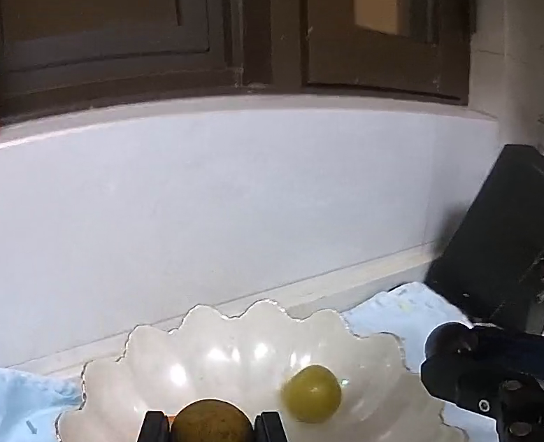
<question>What's the camera depth reading for point (151,108)? No need to be exact.</question>
<answer>It's 35cm away.</answer>
<question>How much extra depth does point (156,280) have over point (36,129)? No need to be exact.</question>
<answer>8cm behind.</answer>
<question>If I'm looking through this camera, how far away is point (140,319)? No need to be exact.</question>
<answer>Estimated at 37cm.</answer>
<question>For this image, determine the depth of point (396,375). No need to be exact.</question>
<answer>I'd estimate 33cm.</answer>
<question>Estimate how far from the lens point (346,108) is. No need to be exact.</question>
<answer>Its depth is about 44cm.</answer>
<question>please estimate depth for point (93,88)
No need to be exact.</question>
<answer>Looks like 40cm.</answer>
<question>Compute the norm of the vector from point (151,108) to point (93,88). No need to be exact.</question>
<answer>Approximately 10cm.</answer>
